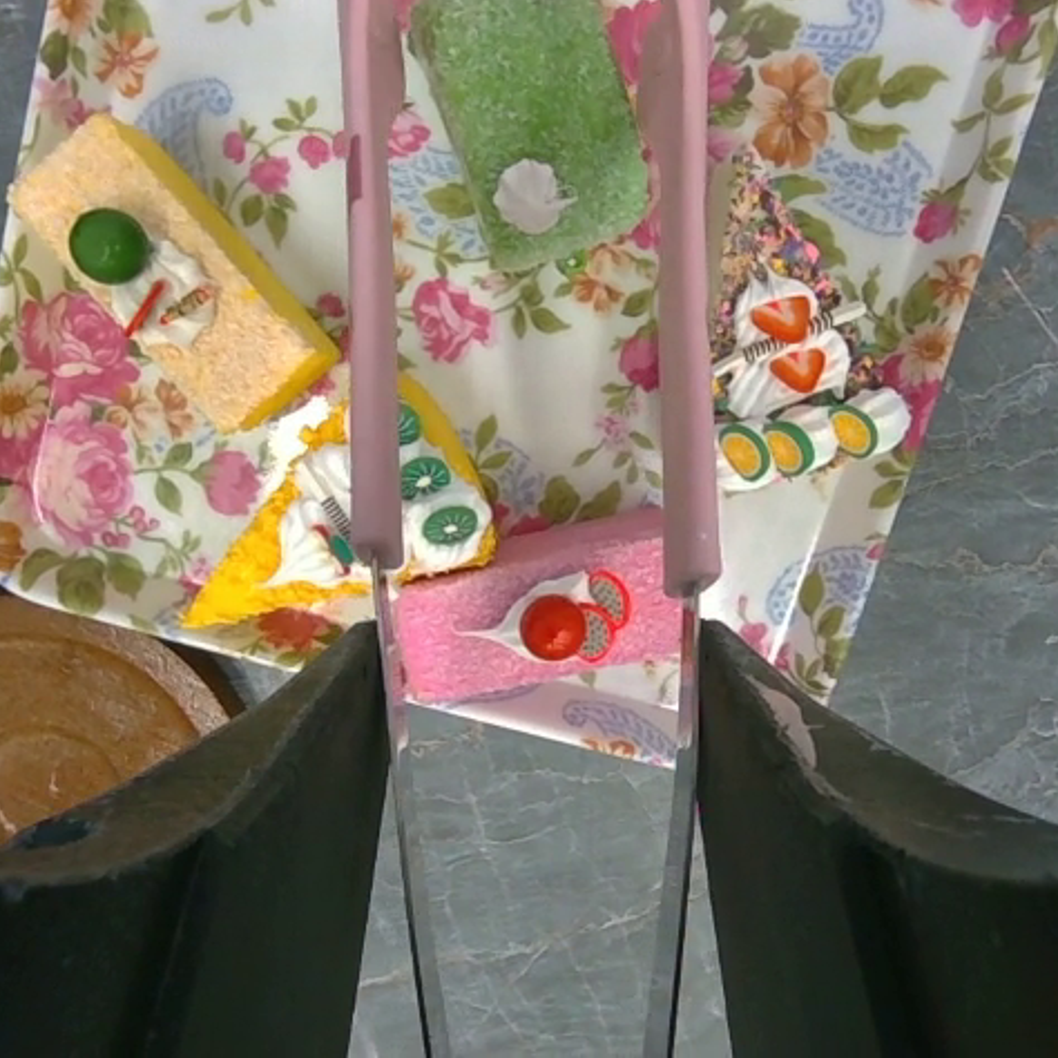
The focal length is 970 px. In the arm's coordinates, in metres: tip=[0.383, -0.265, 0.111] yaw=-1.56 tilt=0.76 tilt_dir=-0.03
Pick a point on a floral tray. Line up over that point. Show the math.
Floral tray: at (873, 85)
Spot straight below the gripper: (529, 579)
Offset right in the picture ≈ 0.082 m
Offset up in the picture ≈ 0.111 m
Picture right, in the arm's axes = (cos(yaw), sin(yaw)) = (cos(-1.56), sin(-1.56)) = (0.011, -1.000)
Picture up, in the arm's axes = (-sin(yaw), cos(yaw)) = (1.000, 0.011)
Move = offset right × picture right + offset up × picture up = 0.082 × (0.011, -1.000) + 0.111 × (1.000, 0.011) = (0.112, -0.081) m
Target = tip + move = (0.383, -0.265) + (0.112, -0.081) = (0.495, -0.346) m
Distance to move = √(0.112² + (-0.081)²) = 0.138 m
Lined up before moving (within 0.02 m)? 0.138 ≥ 0.02, so no
